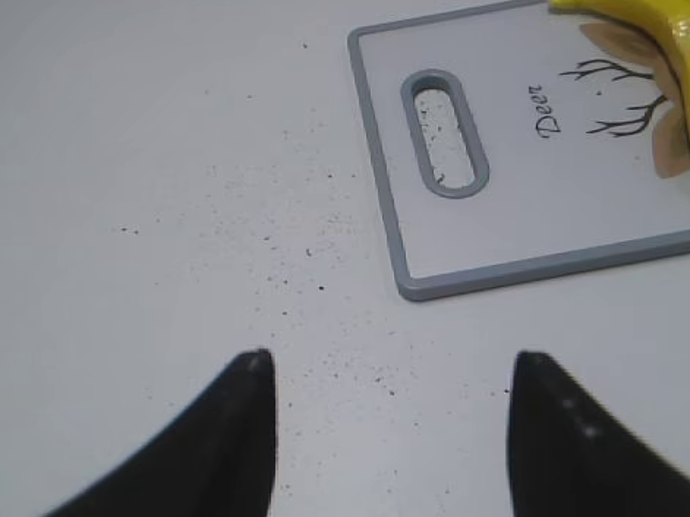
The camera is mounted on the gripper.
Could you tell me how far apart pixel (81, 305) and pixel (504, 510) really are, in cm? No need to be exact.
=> 25
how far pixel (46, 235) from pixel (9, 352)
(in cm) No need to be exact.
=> 8
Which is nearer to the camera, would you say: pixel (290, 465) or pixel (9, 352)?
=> pixel (290, 465)
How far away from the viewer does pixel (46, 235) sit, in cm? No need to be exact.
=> 45
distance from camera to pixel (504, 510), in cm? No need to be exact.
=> 32
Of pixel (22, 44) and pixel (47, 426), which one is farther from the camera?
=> pixel (22, 44)
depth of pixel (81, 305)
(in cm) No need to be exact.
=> 42
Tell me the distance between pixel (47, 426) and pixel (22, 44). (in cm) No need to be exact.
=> 32
